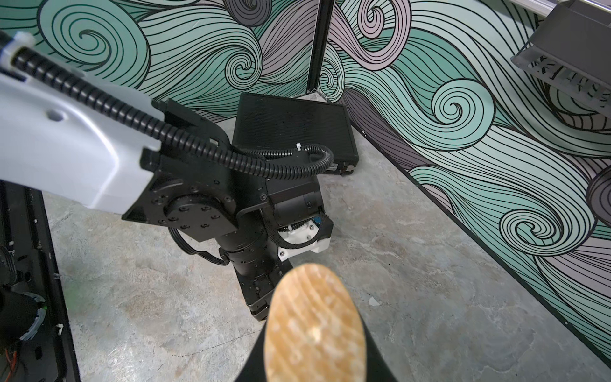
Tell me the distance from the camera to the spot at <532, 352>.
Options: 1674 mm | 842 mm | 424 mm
424 mm

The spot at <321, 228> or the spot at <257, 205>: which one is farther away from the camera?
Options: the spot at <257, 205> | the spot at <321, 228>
the spot at <321, 228>

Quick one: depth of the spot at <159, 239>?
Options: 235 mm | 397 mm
397 mm

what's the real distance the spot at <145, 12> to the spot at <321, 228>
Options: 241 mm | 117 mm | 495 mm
495 mm

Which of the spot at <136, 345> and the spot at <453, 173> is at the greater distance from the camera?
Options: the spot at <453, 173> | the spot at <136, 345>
the spot at <453, 173>

